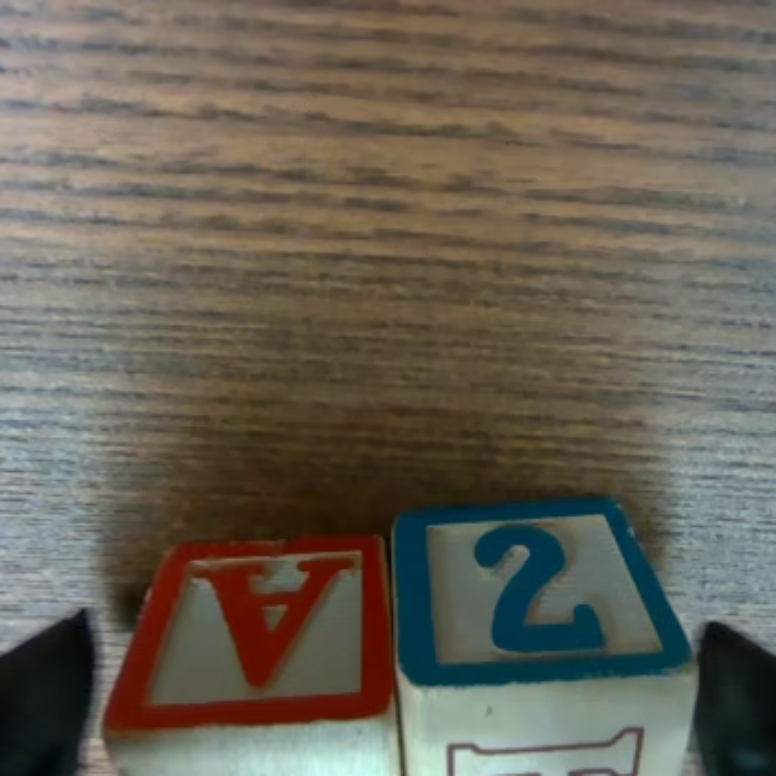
jaw tip to the airplane cube at (544, 658) distance - 3 centimetres
